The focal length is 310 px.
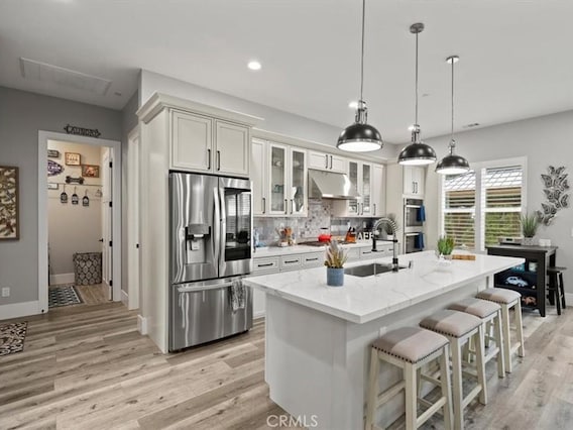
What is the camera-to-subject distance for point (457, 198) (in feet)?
19.1

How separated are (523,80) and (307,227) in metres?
3.52

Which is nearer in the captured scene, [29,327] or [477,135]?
[29,327]

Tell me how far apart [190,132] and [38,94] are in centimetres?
270

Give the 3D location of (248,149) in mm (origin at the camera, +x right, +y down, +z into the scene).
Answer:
(-433, -751, 3608)

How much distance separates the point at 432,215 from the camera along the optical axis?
614cm

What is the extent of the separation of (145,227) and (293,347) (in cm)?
237

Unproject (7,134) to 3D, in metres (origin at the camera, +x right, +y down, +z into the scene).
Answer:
(-3.57, -1.03, 4.14)

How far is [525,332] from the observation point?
11.6 ft

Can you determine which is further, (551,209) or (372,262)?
(551,209)

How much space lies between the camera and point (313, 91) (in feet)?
13.3

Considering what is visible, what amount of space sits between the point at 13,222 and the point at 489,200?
285 inches

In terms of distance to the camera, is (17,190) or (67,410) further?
(17,190)

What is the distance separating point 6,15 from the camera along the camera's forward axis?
266 cm

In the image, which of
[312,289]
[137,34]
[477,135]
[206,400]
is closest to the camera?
[312,289]

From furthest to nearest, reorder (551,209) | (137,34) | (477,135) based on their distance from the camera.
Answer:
(477,135), (551,209), (137,34)

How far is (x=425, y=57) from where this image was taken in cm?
309

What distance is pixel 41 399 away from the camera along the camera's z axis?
2393mm

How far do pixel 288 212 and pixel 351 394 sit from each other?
10.2 ft

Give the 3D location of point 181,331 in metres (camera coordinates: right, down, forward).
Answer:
(-1.04, 1.15, 3.11)

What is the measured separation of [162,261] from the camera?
125 inches

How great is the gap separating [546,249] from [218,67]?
4960mm

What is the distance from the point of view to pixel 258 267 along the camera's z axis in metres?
3.90
